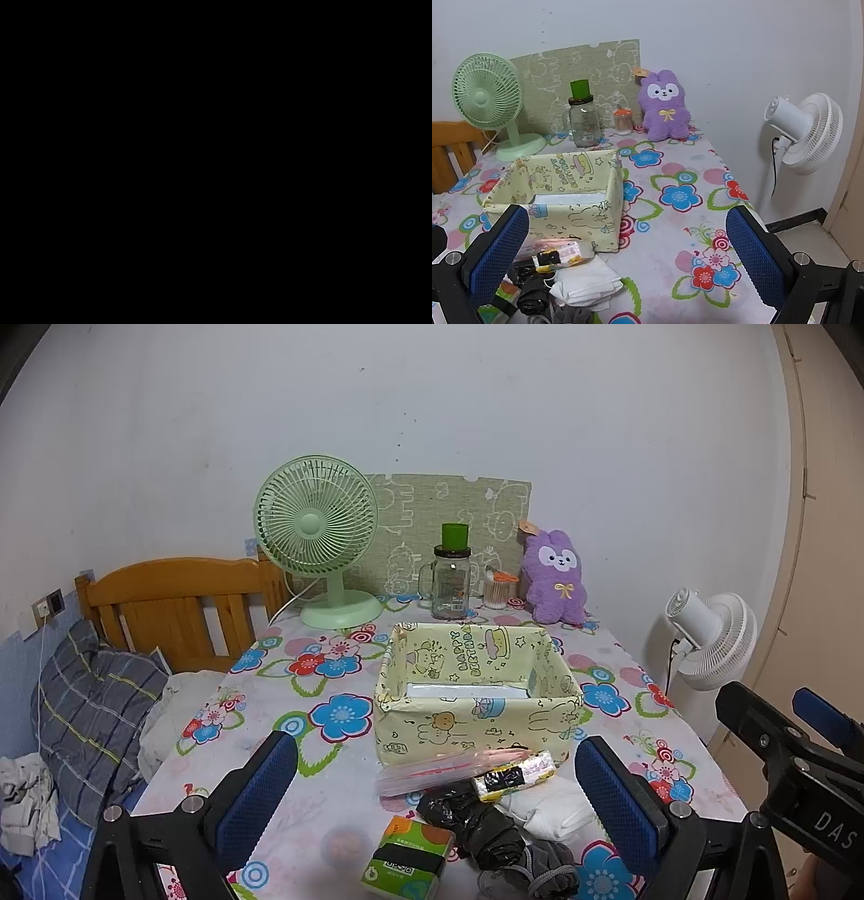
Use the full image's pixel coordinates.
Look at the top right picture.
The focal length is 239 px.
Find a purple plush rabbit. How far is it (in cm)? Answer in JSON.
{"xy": [665, 106], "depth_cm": 65.2}
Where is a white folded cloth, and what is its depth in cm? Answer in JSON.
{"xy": [588, 286], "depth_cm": 22.3}
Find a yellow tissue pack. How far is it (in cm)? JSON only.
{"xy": [561, 255], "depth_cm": 26.2}
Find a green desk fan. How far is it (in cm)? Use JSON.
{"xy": [489, 102], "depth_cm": 53.2}
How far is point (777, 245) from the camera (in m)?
0.07
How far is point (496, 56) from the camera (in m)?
0.50
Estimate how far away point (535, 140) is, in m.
0.72
